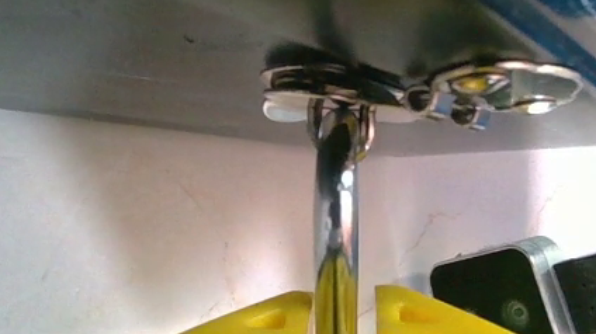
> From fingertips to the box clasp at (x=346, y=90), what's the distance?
4.5 cm
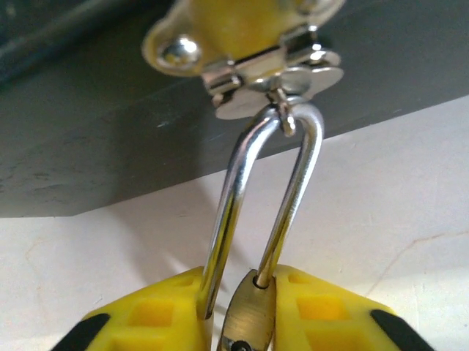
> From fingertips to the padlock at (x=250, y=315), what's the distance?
1.7 cm
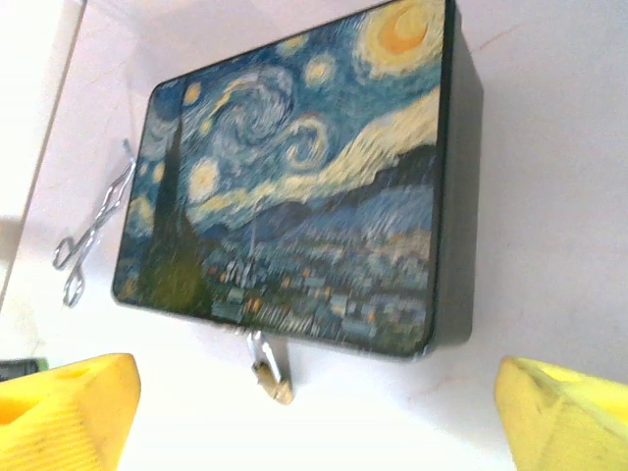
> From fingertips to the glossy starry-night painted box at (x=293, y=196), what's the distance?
12.5 cm
